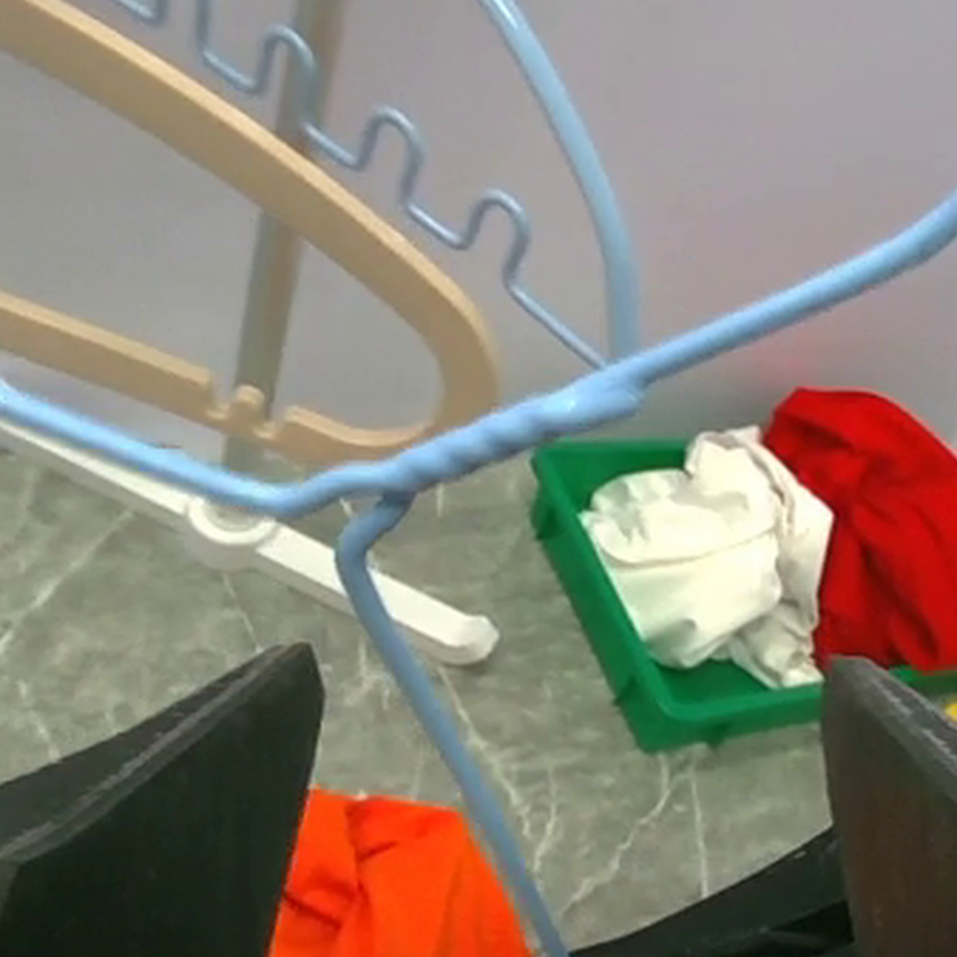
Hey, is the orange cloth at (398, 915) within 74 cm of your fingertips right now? yes
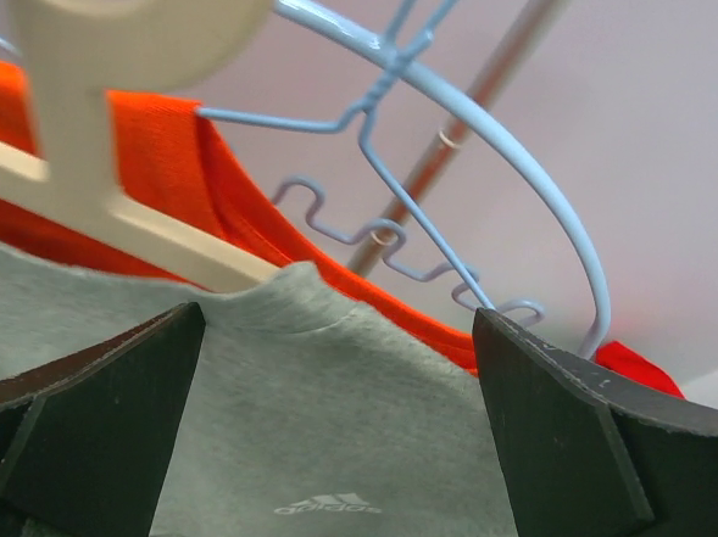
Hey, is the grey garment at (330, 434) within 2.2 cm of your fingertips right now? no
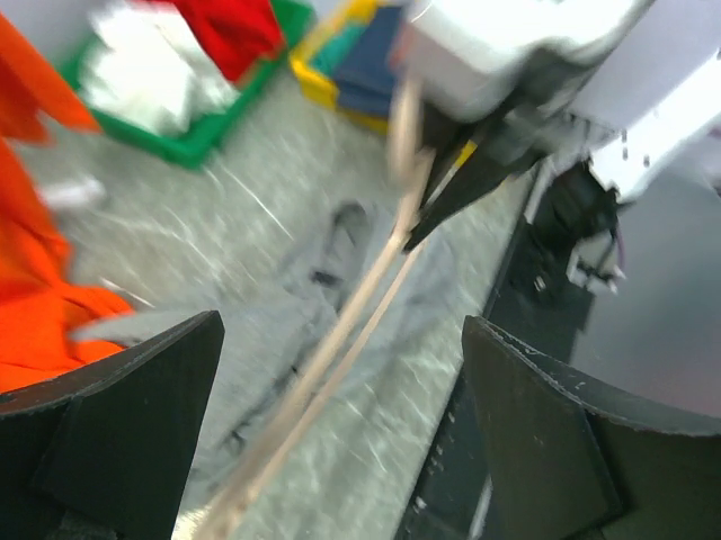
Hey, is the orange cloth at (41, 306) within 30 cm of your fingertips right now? no
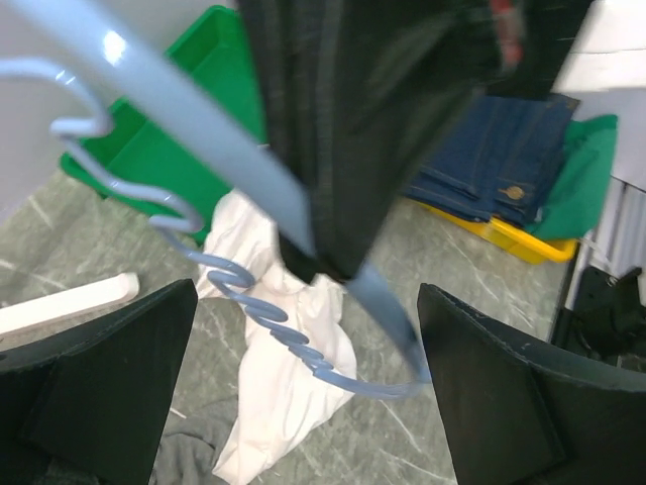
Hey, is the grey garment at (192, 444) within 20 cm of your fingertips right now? no
